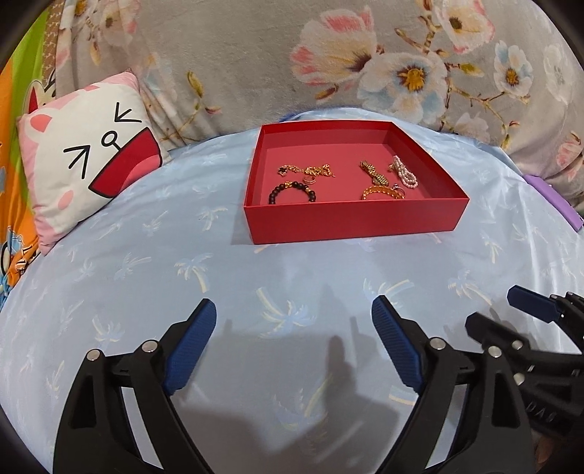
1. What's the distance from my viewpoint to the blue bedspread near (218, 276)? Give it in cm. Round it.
20 centimeters
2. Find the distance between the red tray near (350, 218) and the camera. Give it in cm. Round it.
21 centimeters
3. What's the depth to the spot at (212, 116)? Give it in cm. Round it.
45 centimeters
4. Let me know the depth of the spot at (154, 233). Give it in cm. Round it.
25 centimeters
